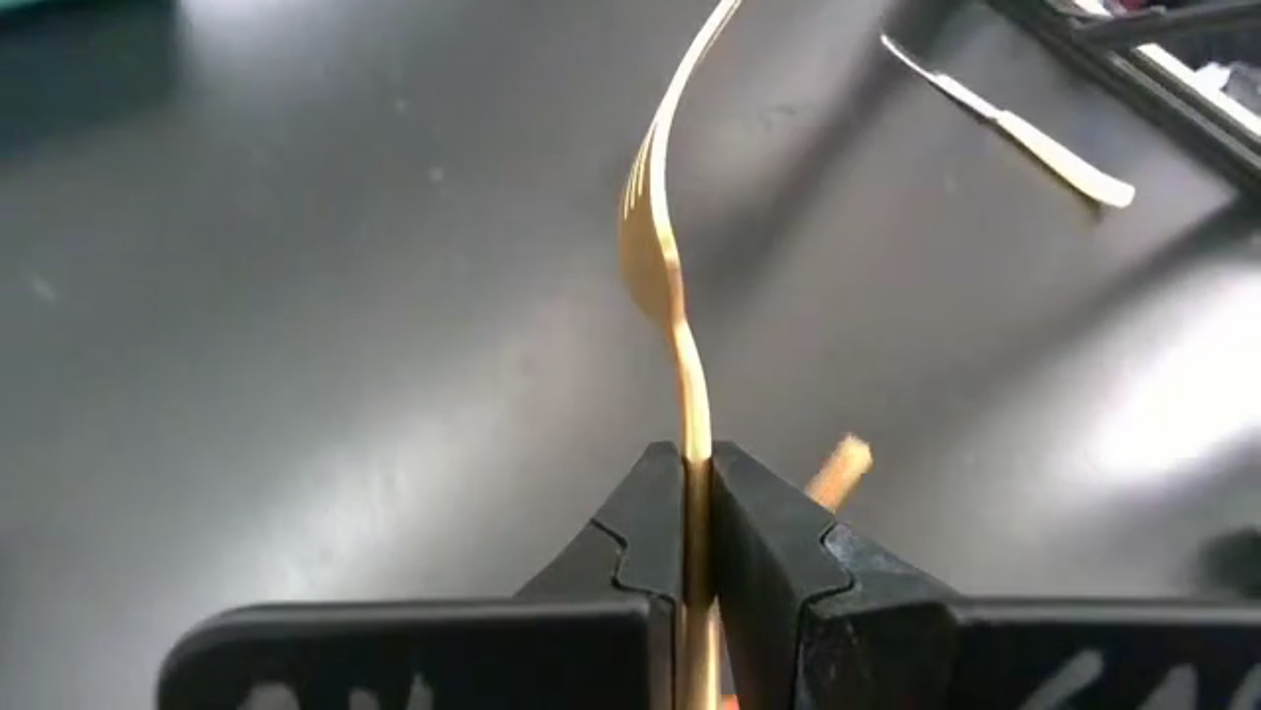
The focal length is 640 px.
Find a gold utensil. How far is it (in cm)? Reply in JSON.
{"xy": [1084, 176], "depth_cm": 50.4}
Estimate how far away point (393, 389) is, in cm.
23.3
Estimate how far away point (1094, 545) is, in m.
0.317
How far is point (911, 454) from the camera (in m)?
0.304
